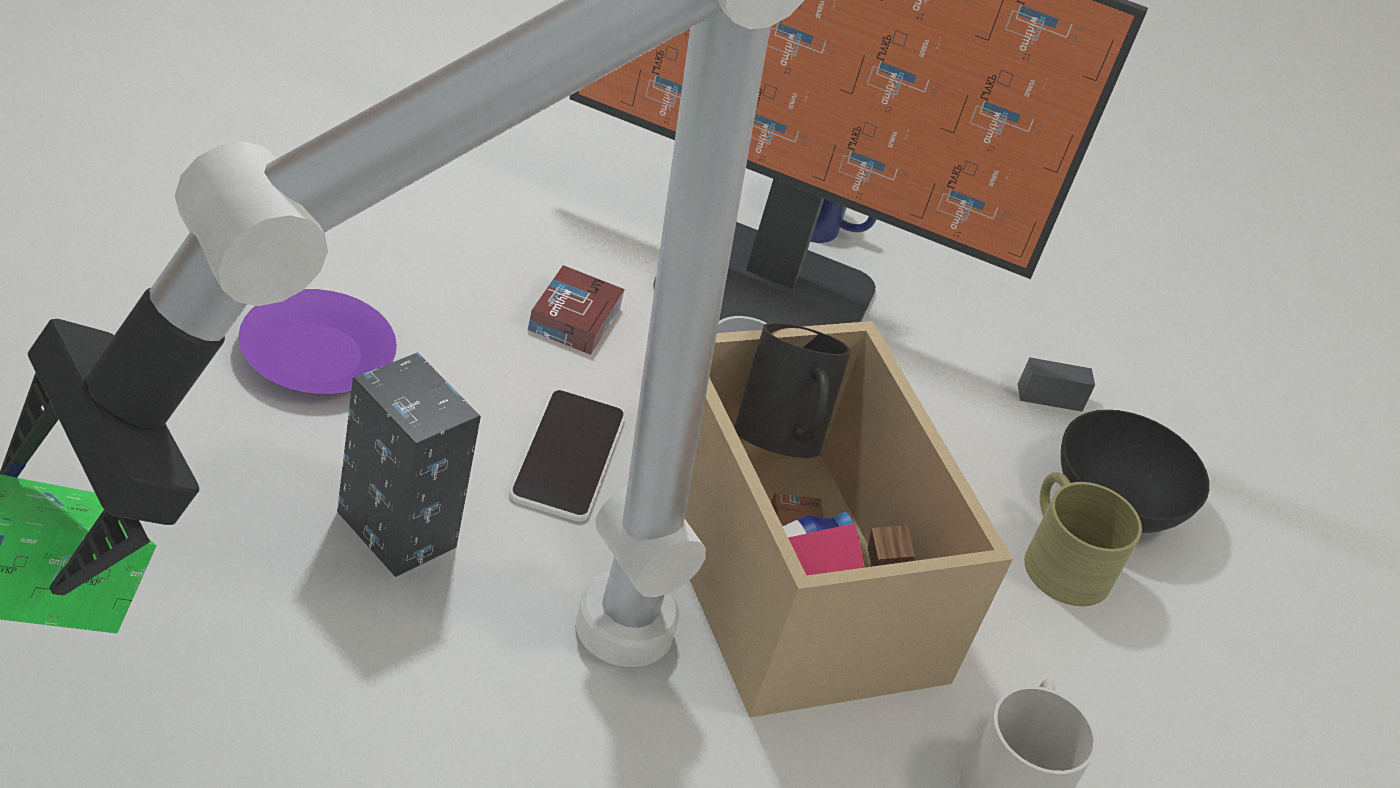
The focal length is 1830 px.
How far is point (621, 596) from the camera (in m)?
1.546
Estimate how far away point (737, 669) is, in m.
1.584
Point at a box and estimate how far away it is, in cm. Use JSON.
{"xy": [576, 309], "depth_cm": 186.7}
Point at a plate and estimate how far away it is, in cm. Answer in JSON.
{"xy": [316, 341], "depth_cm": 178.7}
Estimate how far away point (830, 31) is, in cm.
178.5
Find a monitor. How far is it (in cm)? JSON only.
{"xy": [901, 132], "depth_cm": 182.5}
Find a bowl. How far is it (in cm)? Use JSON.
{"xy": [1137, 465], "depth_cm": 190.0}
